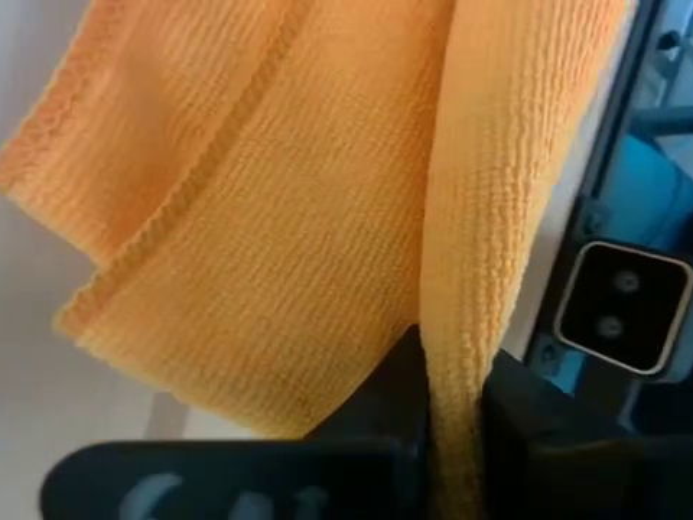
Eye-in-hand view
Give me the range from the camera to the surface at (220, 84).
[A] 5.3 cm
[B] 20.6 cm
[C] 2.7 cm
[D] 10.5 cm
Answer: [D]
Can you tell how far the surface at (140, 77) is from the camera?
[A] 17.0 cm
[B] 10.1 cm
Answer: [B]
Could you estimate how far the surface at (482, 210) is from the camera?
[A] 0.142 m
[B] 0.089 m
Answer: [B]
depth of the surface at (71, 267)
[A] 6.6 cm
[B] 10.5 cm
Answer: [B]
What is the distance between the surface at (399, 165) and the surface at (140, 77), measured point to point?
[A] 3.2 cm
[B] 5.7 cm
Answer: [B]
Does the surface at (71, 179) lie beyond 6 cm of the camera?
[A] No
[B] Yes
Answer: [B]
